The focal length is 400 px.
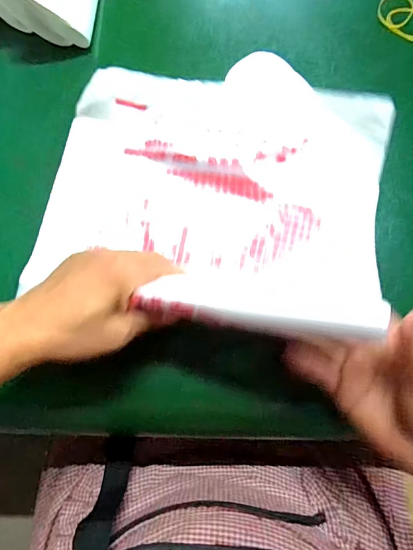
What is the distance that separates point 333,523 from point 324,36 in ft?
1.585

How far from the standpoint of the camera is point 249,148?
352mm

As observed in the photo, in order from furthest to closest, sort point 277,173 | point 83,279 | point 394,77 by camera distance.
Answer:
point 394,77 → point 277,173 → point 83,279

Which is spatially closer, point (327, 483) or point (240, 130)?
point (240, 130)

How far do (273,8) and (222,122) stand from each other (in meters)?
0.160

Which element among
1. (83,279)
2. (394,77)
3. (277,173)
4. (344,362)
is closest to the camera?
(83,279)

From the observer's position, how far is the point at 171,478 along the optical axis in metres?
0.431

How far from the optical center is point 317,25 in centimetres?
41.3

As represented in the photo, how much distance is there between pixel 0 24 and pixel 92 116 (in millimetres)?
175

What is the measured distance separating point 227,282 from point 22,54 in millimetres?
347

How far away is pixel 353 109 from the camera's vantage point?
355 mm

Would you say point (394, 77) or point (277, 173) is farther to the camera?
point (394, 77)

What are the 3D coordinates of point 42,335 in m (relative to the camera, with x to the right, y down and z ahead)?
(-0.101, 0.037, 0.246)

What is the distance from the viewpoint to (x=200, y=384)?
444 millimetres

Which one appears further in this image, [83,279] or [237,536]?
[237,536]

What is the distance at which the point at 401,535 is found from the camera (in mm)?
402

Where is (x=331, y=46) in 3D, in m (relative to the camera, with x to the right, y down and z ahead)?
(0.130, -0.239, 0.410)

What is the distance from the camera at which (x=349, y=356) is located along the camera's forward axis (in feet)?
1.023

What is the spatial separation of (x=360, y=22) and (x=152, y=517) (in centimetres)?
52.3

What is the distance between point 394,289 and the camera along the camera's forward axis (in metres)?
0.355

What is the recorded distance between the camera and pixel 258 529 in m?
0.340

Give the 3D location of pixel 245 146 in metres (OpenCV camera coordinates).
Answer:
(0.035, -0.116, 0.354)
